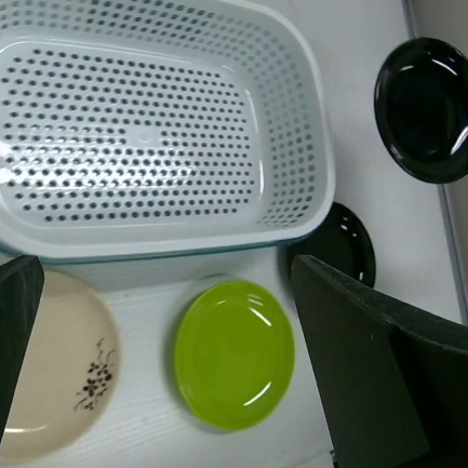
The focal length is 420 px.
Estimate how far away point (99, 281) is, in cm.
40.1
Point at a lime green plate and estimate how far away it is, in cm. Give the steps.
Location: (235, 342)
Edge pixels: (234, 281), (234, 429)
Apparent size = 429 - 281 = 148 px
True size: about 15.1 cm
Distance = focal length * true size / apparent size = 420 * 15.1 / 148 = 42.9 cm
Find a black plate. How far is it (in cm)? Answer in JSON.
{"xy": [341, 243], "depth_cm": 54.2}
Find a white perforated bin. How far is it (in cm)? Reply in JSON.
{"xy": [126, 114], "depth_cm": 43.2}
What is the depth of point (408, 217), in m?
0.631
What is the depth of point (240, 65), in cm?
49.7
